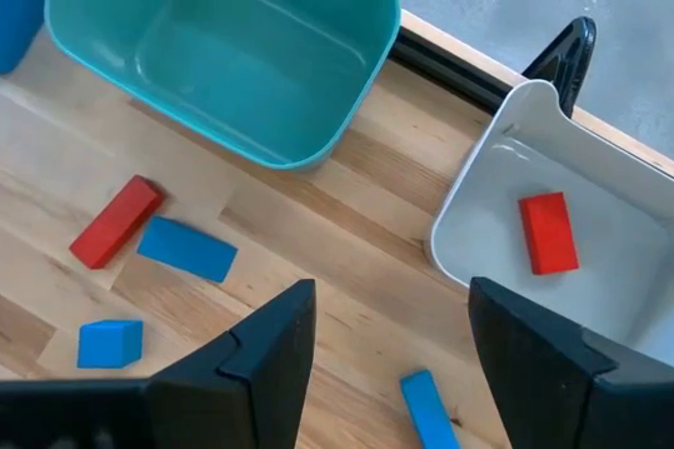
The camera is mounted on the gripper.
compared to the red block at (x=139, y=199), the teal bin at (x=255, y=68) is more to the right in this shot.
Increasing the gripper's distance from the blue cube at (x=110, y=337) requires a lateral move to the right.
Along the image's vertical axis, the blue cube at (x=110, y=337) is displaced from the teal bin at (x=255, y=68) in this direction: down.
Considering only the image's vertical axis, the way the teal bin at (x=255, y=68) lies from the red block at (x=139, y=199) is up.
